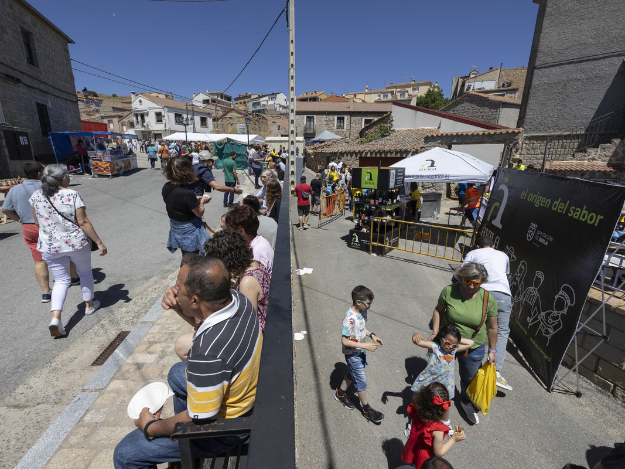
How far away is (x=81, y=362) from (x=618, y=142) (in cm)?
1916

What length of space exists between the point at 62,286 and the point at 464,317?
466 cm

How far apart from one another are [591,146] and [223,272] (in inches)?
787

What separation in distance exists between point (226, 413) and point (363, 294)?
5.91ft

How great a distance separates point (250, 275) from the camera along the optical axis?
7.65ft

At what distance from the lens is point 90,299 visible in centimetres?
422

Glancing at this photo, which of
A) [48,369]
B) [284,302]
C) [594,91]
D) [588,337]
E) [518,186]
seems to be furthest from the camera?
[594,91]

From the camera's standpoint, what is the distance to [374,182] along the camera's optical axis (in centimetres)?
845

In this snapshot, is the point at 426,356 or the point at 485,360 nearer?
the point at 485,360

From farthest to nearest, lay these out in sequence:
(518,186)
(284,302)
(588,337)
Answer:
(518,186), (588,337), (284,302)

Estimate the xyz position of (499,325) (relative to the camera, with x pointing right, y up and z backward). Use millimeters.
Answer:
(2250, -1096, -3759)

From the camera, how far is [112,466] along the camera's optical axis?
2.21 meters

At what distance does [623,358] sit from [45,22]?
89.2 ft

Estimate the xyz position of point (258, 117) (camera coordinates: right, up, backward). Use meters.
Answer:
(-7.33, 15.67, -41.07)

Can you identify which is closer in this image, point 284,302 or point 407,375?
point 284,302

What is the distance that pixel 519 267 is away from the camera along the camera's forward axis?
486 cm

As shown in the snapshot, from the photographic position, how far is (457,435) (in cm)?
244

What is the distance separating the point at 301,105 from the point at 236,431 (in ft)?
145

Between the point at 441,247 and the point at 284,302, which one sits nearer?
the point at 284,302

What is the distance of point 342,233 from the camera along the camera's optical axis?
10257 mm

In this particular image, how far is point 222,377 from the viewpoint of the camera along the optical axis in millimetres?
1436

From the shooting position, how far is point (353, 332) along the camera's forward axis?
3088 mm

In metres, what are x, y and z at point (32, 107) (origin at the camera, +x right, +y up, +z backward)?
(-15.05, 6.82, -16.22)
